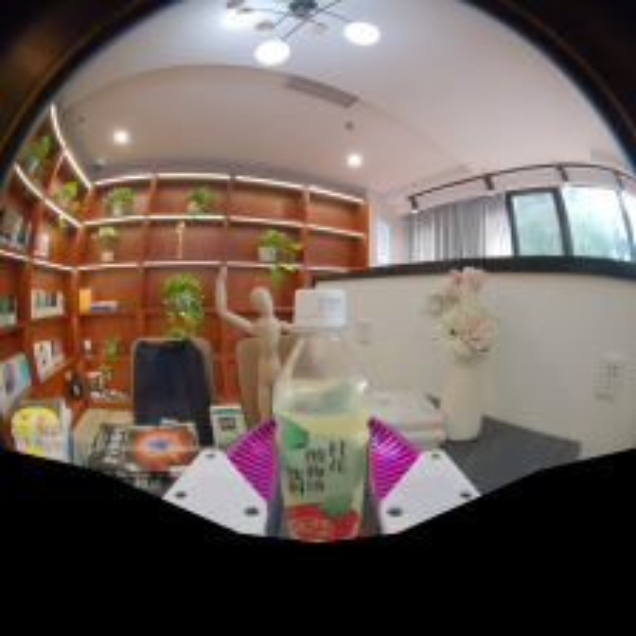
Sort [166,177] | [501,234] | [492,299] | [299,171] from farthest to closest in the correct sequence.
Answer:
1. [299,171]
2. [501,234]
3. [166,177]
4. [492,299]

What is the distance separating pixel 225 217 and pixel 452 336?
2.26 meters

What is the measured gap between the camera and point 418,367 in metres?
0.77

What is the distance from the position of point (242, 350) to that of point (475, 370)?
0.81 meters

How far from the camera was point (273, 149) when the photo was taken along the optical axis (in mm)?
1873

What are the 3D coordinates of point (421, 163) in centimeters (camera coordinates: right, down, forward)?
(105.3, -158.2, 203.5)

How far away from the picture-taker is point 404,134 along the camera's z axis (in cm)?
158.7

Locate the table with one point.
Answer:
[526, 450]

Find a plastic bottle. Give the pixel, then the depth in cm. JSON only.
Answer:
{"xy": [322, 427], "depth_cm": 9.8}

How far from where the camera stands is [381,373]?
93.5 centimetres

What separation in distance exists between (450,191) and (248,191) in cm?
222.9

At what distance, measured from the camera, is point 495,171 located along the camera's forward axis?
5.316 feet

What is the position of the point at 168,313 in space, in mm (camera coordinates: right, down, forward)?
(-1326, -25, 1898)

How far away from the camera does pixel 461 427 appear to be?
1.425 ft

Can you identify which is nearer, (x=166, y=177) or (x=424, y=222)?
(x=166, y=177)

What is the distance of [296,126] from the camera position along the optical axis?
61.39 inches

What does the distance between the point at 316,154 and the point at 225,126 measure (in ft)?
3.05

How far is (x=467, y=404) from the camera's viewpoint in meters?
0.44

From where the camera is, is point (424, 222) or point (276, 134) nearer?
point (276, 134)
